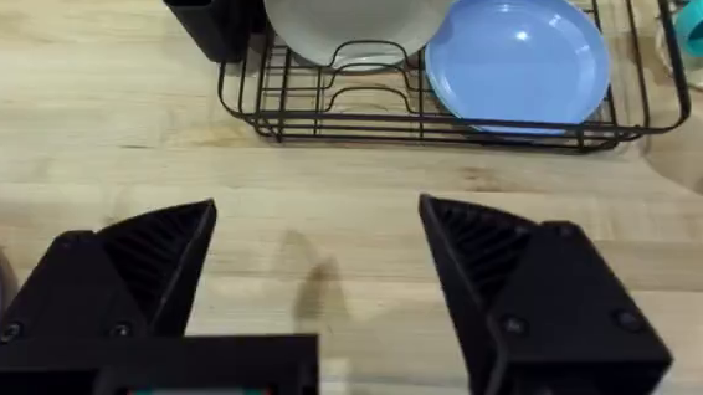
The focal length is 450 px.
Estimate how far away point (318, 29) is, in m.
0.475
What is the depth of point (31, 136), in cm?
52.0
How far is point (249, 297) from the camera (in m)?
0.441
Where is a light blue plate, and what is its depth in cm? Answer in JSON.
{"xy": [518, 60], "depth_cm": 47.6}
